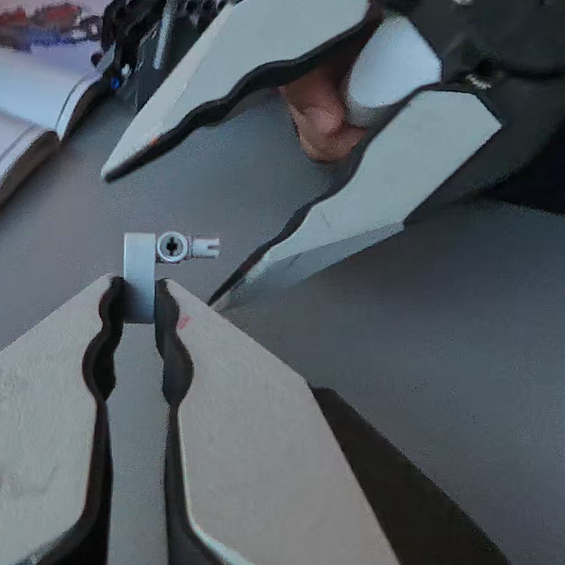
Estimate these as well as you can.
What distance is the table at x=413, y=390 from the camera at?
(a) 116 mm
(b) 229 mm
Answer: b
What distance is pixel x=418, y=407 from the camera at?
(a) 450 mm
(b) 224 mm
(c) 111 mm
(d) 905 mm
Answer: b
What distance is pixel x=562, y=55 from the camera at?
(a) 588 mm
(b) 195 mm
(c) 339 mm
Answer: b
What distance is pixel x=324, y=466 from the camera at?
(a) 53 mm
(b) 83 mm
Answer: b
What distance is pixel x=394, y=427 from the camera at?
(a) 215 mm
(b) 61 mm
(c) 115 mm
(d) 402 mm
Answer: a
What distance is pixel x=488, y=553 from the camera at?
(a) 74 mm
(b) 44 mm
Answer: a
